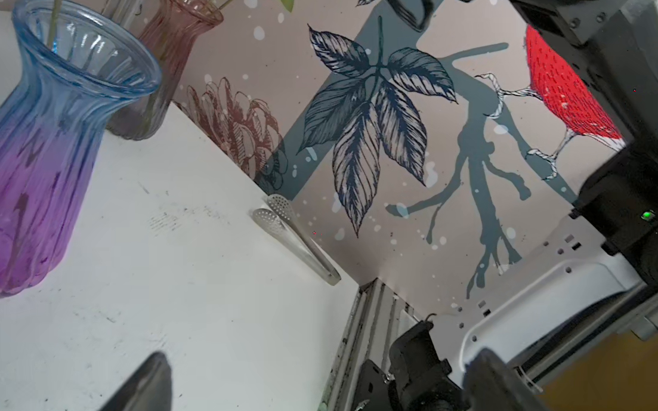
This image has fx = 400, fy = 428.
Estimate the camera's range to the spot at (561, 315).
~416 mm

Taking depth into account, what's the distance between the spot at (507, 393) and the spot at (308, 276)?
~594 mm

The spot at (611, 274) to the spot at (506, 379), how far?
~370 mm

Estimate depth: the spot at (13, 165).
~284 mm

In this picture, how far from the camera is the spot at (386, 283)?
~819 mm

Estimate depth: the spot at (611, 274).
~384 mm

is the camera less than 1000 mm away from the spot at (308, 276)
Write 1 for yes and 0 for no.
1

